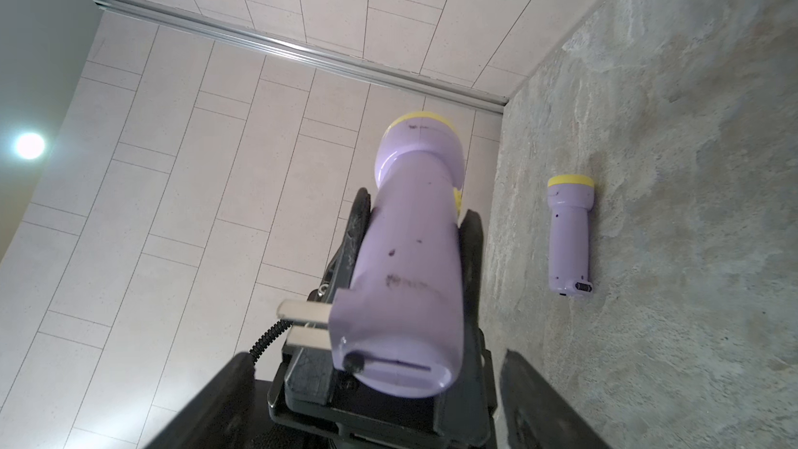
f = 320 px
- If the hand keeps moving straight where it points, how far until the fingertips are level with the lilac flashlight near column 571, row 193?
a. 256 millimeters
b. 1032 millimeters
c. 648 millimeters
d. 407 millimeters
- a
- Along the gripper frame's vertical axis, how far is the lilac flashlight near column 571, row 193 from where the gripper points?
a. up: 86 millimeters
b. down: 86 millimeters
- b
